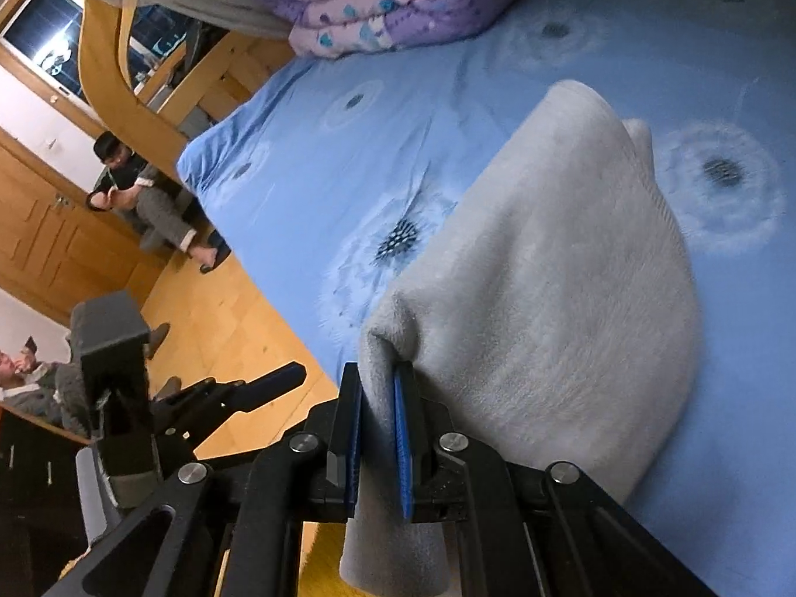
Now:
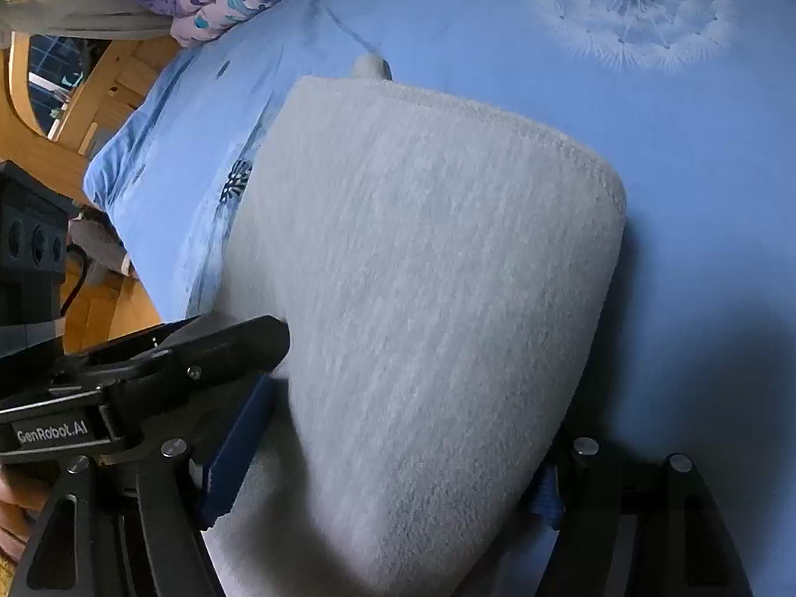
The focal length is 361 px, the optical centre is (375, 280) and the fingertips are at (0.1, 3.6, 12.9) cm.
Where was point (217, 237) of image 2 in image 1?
[384, 281]
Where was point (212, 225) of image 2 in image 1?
[375, 268]
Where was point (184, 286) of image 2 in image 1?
[338, 311]
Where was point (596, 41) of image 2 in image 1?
[688, 223]
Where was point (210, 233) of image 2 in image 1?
[373, 274]
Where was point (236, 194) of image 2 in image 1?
[404, 250]
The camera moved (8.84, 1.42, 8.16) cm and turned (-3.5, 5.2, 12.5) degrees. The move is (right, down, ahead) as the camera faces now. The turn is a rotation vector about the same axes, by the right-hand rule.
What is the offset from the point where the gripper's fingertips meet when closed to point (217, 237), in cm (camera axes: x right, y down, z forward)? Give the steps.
In image 1: (384, 281)
Lens distortion: too large to triangulate
Depth by eye ~ 23.8 cm
Right of the camera ~ -11.3 cm
Down from the camera ~ -3.1 cm
From the fingertips = (right, down, depth) - fingertips = (-11.3, -3.1, 23.8) - (0.1, 3.6, 12.9) = (-11.4, -6.7, 10.9) cm
Would closing now pinch that exact spot? no
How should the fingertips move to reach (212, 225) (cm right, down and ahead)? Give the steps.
In image 1: (375, 268)
Lens distortion: too large to triangulate
Depth by eye ~ 25.9 cm
Right of the camera ~ -12.7 cm
Down from the camera ~ -4.3 cm
From the fingertips = (right, down, depth) - fingertips = (-12.7, -4.3, 25.9) - (0.1, 3.6, 12.9) = (-12.8, -7.9, 13.0) cm
Would closing now pinch that exact spot? no
